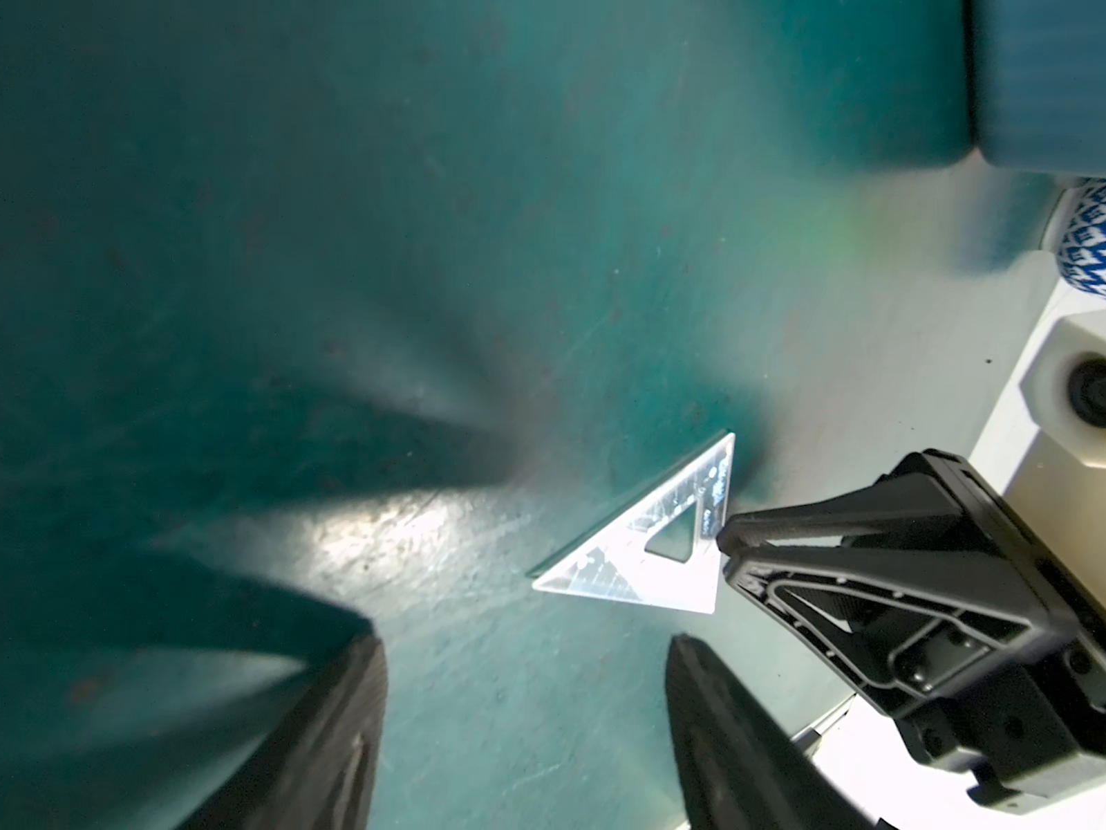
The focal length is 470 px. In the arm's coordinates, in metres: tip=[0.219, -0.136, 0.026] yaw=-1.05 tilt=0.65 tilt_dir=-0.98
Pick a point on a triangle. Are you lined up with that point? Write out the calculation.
Triangle: pixel (598, 583)
Spot straight below the gripper: (479, 604)
Error right in the picture ~ 0.041 m
Error up in the picture ~ -0.018 m (measured parallel to the ground, though from here the point appears above the landing spot)
Picture right, in the arm's axes = (cos(yaw), sin(yaw)) = (cos(-1.05), sin(-1.05)) = (0.498, -0.867)
Picture up, in the arm's axes = (-sin(yaw), cos(yaw)) = (0.867, 0.498)
Move = error right * picture right + error up * picture up = 0.041 * (0.498, -0.867) + (-0.018) * (0.867, 0.498) = (0.005, -0.045) m
Goal = tip + move = (0.219, -0.136) + (0.005, -0.045) = (0.224, -0.181) m
Length of the move = sqrt(0.005**2 + (-0.045)**2) = 0.045 m
Lined up (within 0.02 m)? 0.045 >= 0.02, so no
